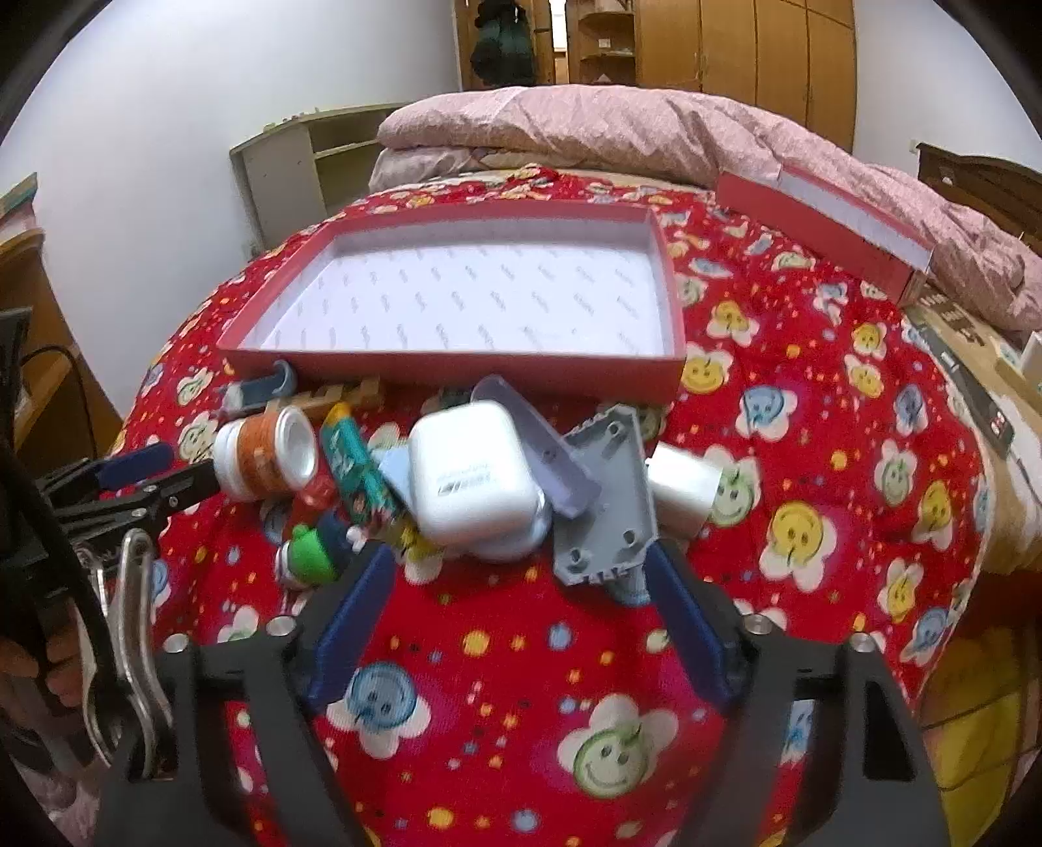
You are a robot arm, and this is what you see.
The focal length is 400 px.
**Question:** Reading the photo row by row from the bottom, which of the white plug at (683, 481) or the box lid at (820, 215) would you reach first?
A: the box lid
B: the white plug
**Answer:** B

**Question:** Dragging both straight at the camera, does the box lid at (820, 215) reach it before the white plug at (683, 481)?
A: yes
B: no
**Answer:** B

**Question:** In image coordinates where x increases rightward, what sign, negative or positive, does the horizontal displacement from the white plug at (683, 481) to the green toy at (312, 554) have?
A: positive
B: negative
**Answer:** B

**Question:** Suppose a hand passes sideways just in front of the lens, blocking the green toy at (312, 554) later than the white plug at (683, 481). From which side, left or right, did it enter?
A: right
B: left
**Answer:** A

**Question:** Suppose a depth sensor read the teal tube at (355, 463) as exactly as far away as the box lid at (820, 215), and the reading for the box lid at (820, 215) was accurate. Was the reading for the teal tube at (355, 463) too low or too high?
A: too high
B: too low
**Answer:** A

